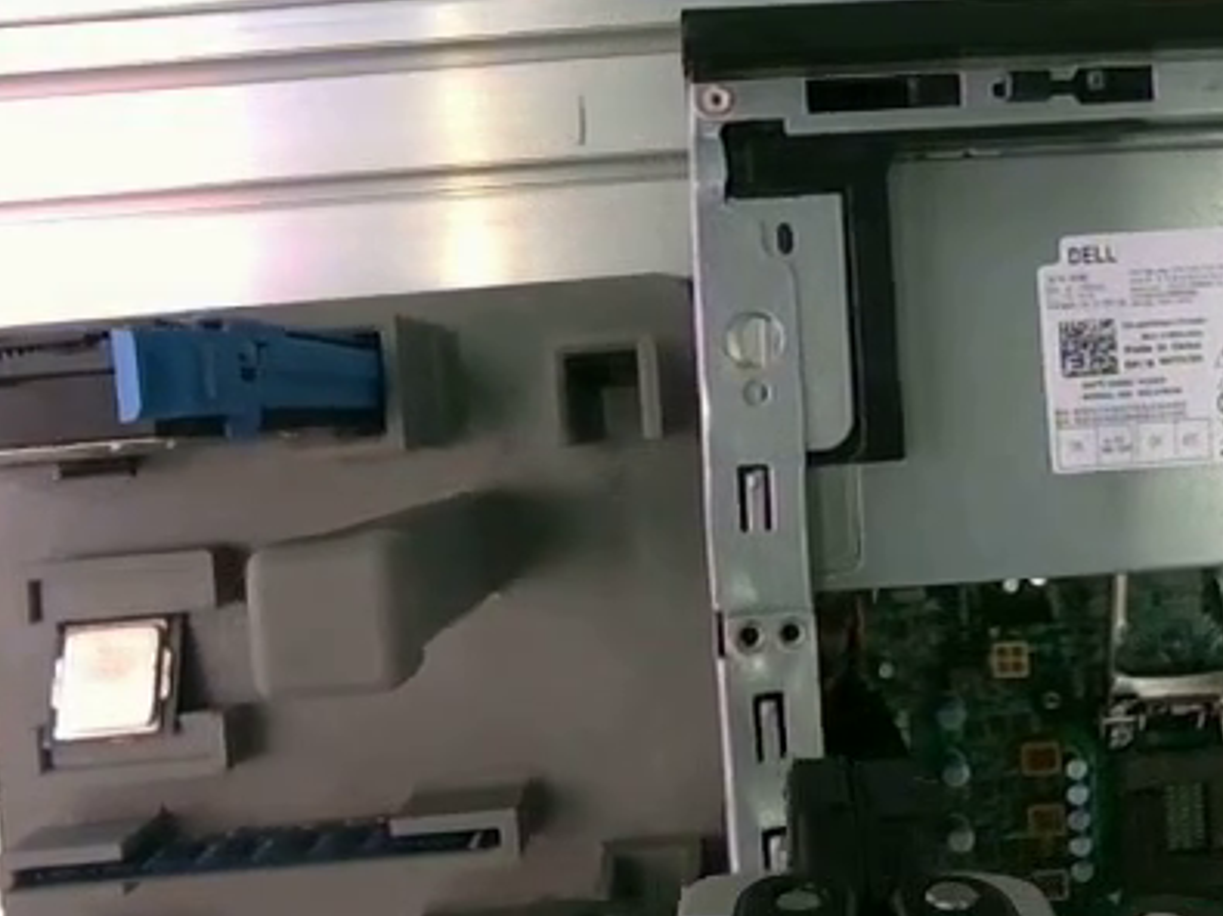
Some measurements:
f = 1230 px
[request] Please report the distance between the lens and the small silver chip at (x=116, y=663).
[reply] It's 355 mm away.
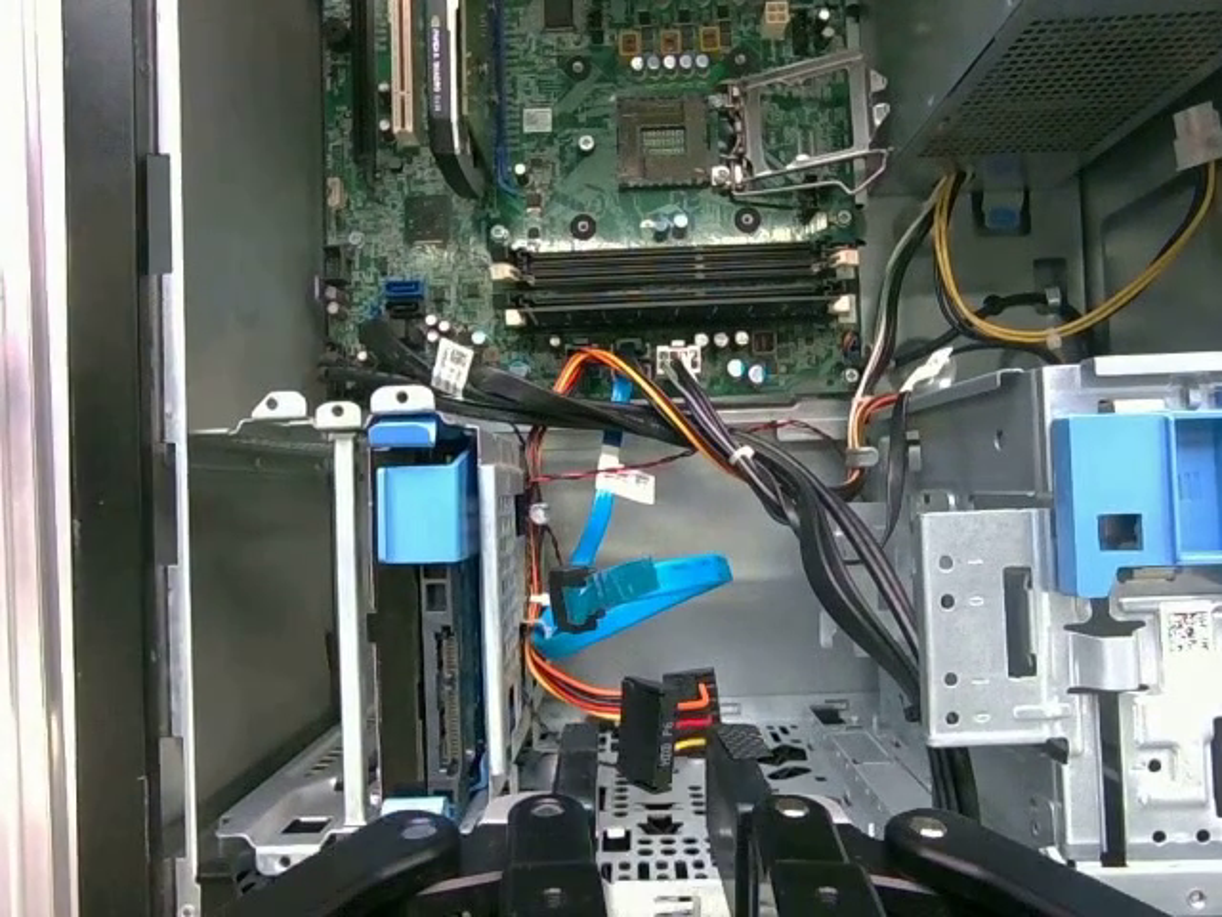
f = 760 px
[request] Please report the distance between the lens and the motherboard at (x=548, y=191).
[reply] It's 348 mm away.
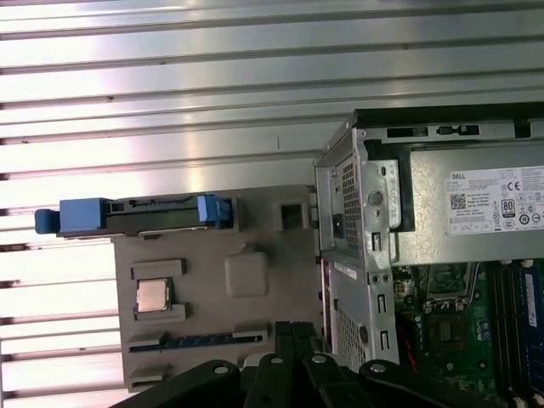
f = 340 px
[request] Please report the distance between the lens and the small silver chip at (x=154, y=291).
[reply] It's 357 mm away.
